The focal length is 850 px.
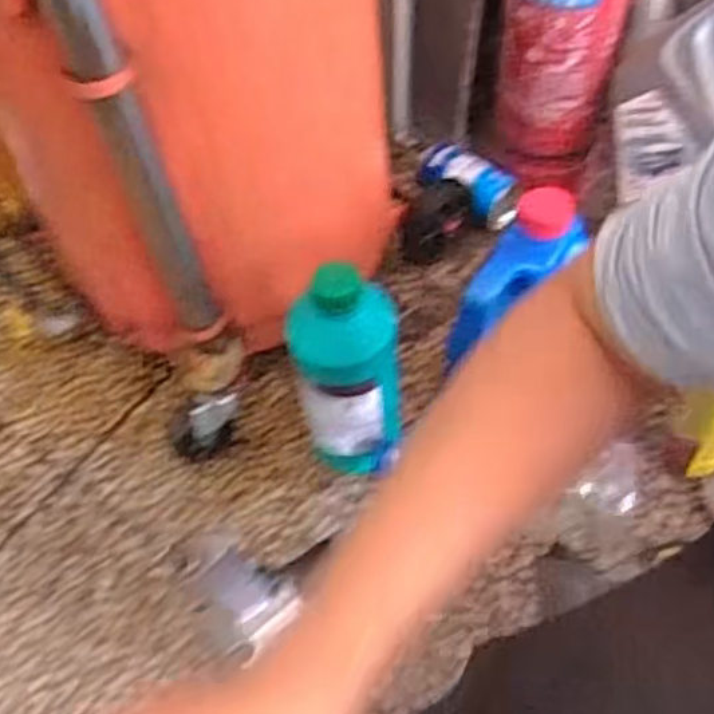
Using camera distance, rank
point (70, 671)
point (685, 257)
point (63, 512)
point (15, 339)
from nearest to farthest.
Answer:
point (685, 257) < point (70, 671) < point (63, 512) < point (15, 339)

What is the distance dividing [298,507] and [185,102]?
0.41m

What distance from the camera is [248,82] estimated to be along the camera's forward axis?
0.66 metres

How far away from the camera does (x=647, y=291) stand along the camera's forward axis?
35.4 centimetres

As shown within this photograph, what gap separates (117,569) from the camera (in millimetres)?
832

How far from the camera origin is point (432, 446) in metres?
0.41

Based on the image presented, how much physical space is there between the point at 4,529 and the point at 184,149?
1.478 ft

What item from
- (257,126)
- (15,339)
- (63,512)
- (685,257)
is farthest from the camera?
(15,339)

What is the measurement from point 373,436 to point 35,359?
425 mm

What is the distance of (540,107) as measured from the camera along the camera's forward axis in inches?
37.09

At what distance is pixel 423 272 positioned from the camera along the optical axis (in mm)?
1012

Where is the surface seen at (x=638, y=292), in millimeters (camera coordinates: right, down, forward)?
(118, -27, 358)

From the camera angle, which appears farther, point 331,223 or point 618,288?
point 331,223

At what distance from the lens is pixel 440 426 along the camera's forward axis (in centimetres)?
41.3

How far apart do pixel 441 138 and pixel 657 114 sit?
29.7 cm

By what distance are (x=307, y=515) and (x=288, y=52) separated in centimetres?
43.1

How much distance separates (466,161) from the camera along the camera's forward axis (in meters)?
1.04

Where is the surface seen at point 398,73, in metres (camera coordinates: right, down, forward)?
(0.050, -0.342, 1.035)

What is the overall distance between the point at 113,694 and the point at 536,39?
75.9 cm

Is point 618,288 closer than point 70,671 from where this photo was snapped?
Yes

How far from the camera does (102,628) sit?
31.64 inches

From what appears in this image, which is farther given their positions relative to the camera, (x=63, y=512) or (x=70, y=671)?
(x=63, y=512)

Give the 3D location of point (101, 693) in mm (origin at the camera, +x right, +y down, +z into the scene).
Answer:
(-232, 305, 768)
